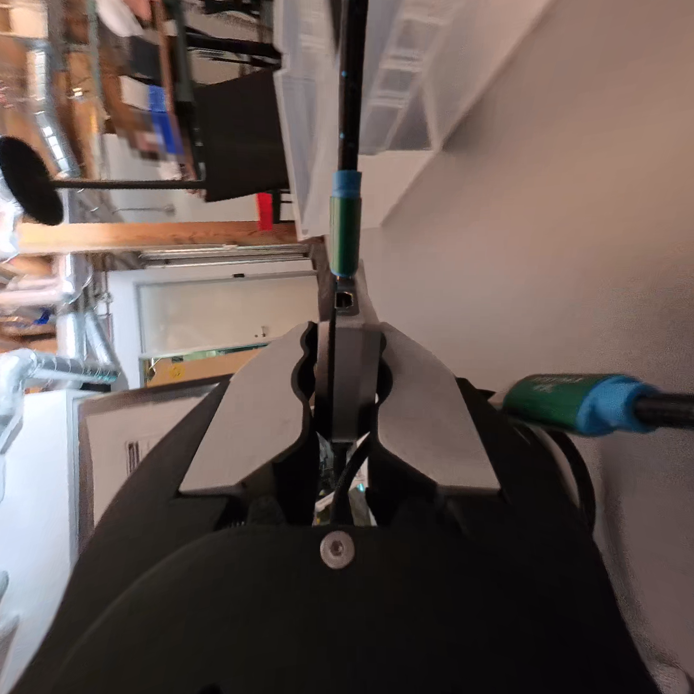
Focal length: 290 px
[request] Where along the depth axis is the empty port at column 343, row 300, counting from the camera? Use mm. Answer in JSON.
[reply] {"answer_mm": 92}
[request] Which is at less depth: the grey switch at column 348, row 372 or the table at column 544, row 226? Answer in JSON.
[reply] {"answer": "grey switch"}
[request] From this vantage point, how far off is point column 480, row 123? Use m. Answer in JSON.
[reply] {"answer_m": 0.195}
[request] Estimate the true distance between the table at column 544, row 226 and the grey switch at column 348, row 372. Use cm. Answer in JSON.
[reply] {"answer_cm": 15.4}
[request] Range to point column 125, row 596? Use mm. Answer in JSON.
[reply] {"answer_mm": 45}
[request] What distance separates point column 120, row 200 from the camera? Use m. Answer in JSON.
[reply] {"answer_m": 4.446}
